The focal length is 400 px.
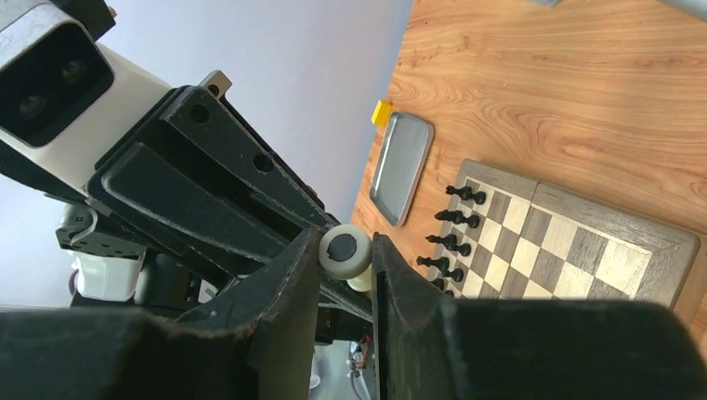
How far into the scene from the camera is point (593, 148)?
0.35 m

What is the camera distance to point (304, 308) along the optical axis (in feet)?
0.32

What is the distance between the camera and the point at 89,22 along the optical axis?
0.15 metres

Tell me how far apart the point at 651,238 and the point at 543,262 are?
0.10 m

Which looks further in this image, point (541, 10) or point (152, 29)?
point (152, 29)

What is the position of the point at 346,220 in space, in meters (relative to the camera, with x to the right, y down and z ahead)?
(-0.017, 0.050, 0.985)

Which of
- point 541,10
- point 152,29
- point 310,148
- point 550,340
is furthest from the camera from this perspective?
point 310,148

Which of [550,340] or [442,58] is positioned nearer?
[550,340]

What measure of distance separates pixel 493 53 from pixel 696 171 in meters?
0.31

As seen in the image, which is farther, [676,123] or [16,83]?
[676,123]

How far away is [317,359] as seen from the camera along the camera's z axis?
38.19 inches

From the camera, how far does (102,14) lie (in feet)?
0.49

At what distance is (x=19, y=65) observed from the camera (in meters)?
0.13

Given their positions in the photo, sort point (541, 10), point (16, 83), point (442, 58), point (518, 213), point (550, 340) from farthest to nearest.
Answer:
point (442, 58) > point (541, 10) > point (518, 213) > point (16, 83) > point (550, 340)

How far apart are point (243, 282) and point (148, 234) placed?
0.320ft

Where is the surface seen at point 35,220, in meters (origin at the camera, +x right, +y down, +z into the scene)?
(-0.613, 0.039, 0.777)

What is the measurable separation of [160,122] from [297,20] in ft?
2.41

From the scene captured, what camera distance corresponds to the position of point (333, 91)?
2.881 feet

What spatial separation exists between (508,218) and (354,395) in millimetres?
504

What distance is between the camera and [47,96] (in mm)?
146

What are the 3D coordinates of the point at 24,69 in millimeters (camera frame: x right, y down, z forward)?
(-107, -43, 130)

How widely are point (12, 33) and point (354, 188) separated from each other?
0.85m

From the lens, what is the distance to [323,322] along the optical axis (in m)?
0.70
